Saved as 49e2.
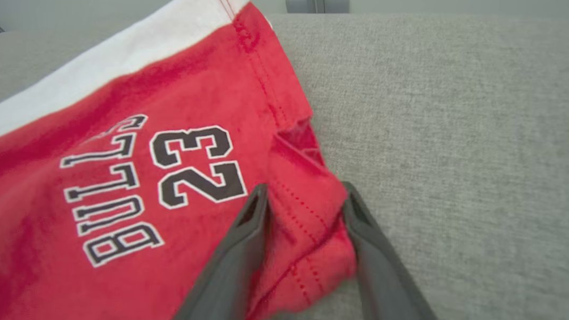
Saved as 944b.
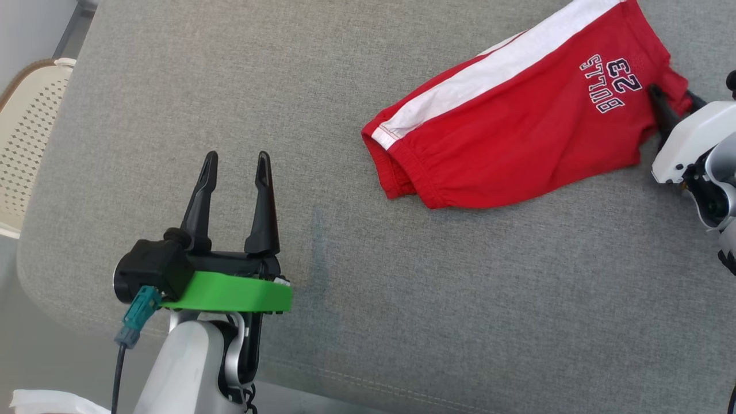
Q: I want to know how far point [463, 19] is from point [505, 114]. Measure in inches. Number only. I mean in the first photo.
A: 3.3
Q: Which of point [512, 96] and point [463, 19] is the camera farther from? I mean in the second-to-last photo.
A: point [463, 19]
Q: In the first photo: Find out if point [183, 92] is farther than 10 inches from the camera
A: no
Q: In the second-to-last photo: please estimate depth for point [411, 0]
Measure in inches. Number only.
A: 15.6
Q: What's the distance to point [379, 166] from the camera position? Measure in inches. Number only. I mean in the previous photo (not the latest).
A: 4.7
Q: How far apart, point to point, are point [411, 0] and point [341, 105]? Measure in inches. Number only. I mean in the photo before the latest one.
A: 14.5
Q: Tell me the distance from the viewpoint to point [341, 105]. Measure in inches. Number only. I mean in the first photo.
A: 5.7
